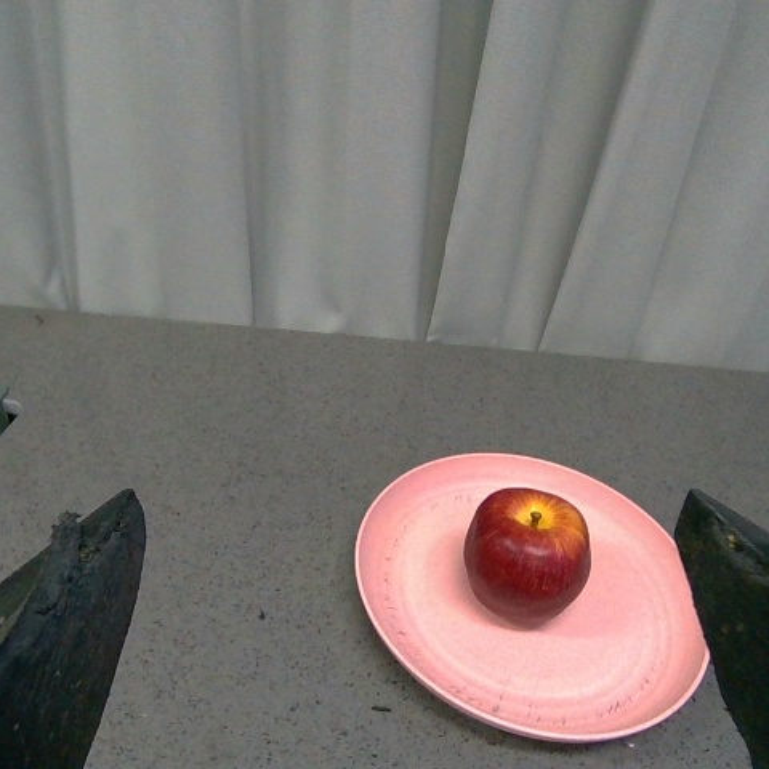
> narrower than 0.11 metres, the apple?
Yep.
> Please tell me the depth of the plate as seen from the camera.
0.389 metres.
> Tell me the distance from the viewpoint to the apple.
0.371 metres.
